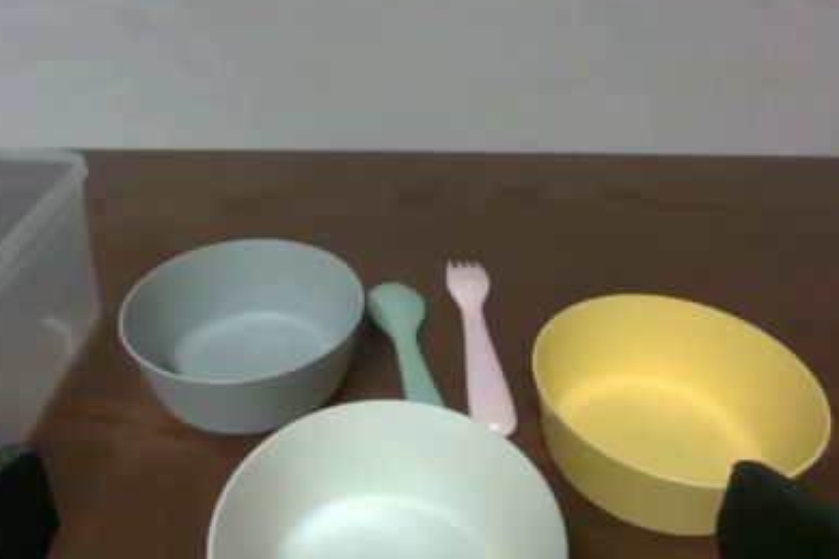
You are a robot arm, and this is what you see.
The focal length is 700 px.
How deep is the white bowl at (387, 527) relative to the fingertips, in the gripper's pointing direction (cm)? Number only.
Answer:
14.2
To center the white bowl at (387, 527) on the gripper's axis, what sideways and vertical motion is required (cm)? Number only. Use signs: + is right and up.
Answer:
(0.4, -14.8)
